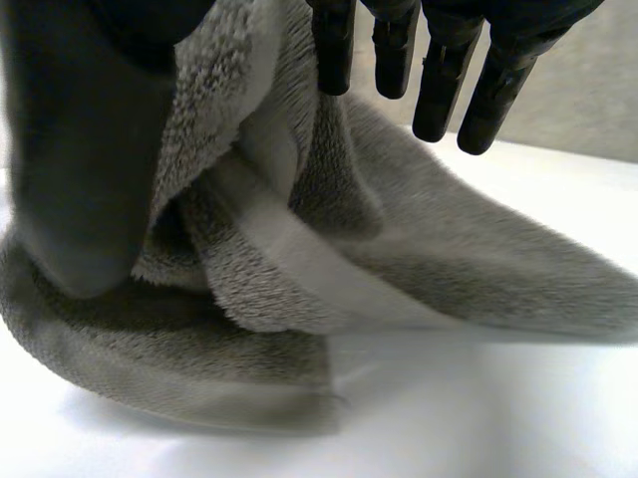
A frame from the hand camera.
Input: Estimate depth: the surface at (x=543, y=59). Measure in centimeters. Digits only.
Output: 58.5
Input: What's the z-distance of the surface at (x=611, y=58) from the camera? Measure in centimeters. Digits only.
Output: 52.6
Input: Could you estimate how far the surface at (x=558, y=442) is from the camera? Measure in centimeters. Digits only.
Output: 20.8
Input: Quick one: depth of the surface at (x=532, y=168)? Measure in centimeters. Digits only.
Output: 52.0
